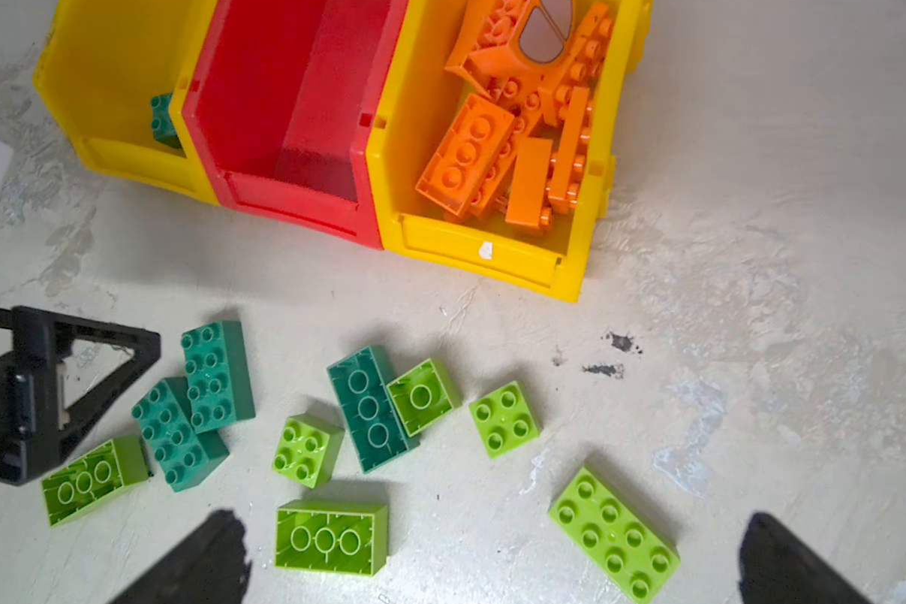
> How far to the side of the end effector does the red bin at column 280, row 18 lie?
The arm's lateral step to align the jaws with the red bin at column 280, row 18 is 0.135 m to the left.
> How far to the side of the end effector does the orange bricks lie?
The arm's lateral step to align the jaws with the orange bricks is 0.021 m to the right.
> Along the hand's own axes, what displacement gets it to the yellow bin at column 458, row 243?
The fingertips will meet the yellow bin at column 458, row 243 after a gripper-frame move of 0.016 m to the left, 0.031 m down and 0.199 m forward.
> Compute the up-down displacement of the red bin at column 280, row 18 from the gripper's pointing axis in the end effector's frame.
In the gripper's own frame, the red bin at column 280, row 18's up/down displacement from the approach line is 0.073 m up.
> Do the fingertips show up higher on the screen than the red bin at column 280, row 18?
No.
